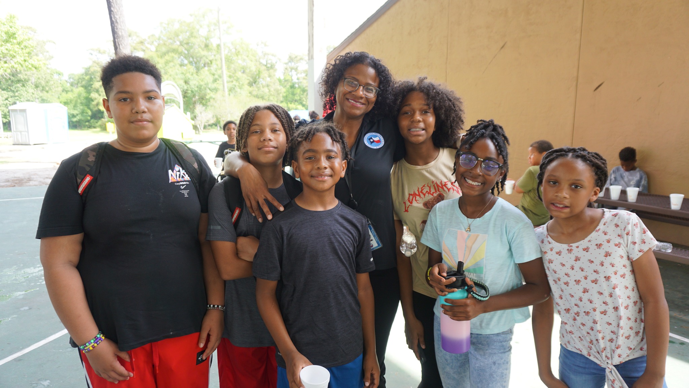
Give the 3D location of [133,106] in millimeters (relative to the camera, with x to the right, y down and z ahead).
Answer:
(-917, -378, 1621)

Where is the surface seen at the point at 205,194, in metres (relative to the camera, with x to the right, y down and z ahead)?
(-0.68, 0.00, 1.82)

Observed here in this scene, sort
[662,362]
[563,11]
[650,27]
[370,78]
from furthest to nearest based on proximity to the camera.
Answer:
1. [563,11]
2. [650,27]
3. [370,78]
4. [662,362]

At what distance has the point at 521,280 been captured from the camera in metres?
1.78

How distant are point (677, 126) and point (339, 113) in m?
5.95

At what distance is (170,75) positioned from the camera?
129 feet

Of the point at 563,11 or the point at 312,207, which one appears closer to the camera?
the point at 312,207

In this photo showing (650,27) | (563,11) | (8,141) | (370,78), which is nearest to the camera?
(370,78)

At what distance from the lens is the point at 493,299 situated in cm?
166

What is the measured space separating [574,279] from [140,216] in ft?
6.24

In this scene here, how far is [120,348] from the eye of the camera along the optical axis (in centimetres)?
161

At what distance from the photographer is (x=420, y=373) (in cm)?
287

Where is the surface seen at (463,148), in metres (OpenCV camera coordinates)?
(0.60, -0.23, 1.89)

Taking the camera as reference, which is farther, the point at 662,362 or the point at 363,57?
the point at 363,57

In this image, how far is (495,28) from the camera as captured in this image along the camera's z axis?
320 inches

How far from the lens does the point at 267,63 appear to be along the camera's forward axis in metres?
50.9

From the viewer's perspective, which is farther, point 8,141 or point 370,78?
point 8,141

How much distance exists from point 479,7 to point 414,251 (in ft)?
27.0

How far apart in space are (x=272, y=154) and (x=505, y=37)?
7.77m

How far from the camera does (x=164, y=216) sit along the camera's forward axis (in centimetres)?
163

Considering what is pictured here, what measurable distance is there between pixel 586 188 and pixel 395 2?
11.1 metres

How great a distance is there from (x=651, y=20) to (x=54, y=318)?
873cm

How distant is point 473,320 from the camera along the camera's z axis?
1.80 metres
